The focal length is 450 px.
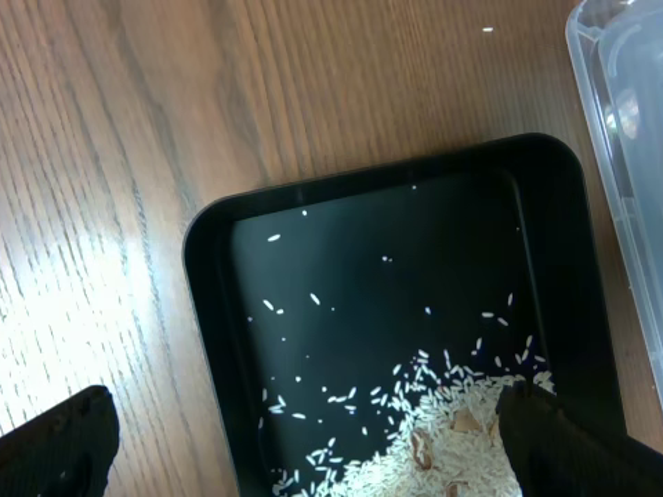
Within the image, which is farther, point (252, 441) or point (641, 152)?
point (641, 152)

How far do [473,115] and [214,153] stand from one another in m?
0.142

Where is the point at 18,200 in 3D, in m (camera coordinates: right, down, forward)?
(-0.160, -0.024, 0.219)

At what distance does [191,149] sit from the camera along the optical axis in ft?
0.754

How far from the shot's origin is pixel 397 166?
20.9 cm

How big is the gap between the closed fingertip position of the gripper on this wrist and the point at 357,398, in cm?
15.9

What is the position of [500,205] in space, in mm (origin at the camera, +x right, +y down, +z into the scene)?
(93, -24, 252)

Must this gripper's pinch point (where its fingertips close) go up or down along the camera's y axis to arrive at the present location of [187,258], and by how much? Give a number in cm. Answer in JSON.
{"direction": "up", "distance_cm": 2.9}

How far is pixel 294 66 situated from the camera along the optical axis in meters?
0.235

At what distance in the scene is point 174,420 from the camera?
0.237 metres

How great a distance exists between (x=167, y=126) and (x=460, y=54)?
0.162m

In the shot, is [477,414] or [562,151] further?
[477,414]

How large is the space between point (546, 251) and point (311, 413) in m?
0.153

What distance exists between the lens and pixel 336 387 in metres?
0.243

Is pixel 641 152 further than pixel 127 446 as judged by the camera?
Yes

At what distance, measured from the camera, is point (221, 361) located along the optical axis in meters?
0.215

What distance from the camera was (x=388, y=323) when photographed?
0.246 meters

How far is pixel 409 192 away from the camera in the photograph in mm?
244

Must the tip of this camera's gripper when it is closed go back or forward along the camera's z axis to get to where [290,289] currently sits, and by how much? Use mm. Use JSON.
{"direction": "forward", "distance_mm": 142}

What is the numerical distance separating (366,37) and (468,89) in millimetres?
62

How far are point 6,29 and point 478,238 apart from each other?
0.875 feet

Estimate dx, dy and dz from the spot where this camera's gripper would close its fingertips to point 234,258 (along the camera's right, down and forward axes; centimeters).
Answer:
(-4.5, -2.9, 13.7)

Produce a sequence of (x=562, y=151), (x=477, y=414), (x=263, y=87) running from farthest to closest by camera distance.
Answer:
(x=477, y=414)
(x=263, y=87)
(x=562, y=151)

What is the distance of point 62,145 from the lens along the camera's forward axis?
220mm

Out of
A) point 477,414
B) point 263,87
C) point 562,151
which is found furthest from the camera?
point 477,414

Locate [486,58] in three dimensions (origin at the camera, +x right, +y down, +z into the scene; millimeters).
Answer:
(85, -104, 250)
